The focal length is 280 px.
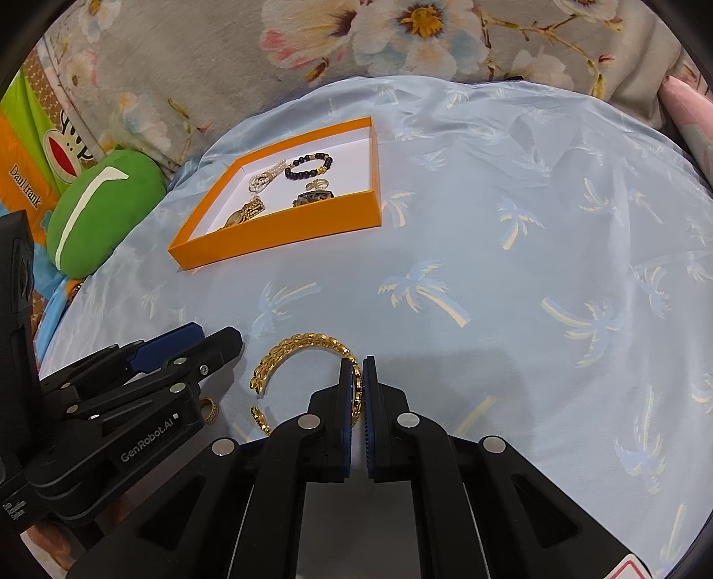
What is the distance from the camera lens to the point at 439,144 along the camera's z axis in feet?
0.872

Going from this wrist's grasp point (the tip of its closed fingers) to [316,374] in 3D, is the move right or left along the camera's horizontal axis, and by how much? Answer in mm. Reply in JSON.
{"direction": "left", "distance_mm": 22}

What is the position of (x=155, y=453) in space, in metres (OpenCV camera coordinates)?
(-0.070, 0.053, 0.065)

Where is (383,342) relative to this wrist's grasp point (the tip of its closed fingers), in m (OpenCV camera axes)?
(0.012, -0.014, 0.011)

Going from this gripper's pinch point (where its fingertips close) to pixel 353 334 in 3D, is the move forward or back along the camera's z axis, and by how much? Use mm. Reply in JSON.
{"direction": "forward", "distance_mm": 18}

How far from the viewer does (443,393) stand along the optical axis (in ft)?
0.377

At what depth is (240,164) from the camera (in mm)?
350

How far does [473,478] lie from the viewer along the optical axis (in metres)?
0.062

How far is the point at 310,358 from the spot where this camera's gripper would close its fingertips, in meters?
0.031

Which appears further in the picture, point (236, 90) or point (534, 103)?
point (236, 90)

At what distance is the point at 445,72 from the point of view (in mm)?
329

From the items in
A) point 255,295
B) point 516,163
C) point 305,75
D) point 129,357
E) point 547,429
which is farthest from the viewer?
point 305,75

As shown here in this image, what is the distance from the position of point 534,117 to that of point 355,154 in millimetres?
234

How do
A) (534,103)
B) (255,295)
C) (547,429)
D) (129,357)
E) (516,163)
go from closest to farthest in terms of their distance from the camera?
1. (547,429)
2. (129,357)
3. (255,295)
4. (516,163)
5. (534,103)

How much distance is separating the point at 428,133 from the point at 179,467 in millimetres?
402

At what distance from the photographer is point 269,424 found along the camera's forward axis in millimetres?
125

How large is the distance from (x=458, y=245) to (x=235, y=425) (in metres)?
0.171

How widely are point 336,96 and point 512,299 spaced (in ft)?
1.220

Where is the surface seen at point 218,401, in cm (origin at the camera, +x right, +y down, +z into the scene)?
(-8.2, 6.0, 13.9)

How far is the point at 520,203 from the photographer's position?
18.0cm

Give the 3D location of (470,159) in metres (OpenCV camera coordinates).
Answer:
(0.112, -0.139, 0.233)

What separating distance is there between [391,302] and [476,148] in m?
0.215

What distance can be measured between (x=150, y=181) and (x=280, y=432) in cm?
64.3

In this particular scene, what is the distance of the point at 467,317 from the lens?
0.445ft

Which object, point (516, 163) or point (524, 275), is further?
point (516, 163)

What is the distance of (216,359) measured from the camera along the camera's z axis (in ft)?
0.413

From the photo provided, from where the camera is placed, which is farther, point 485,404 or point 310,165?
point 310,165
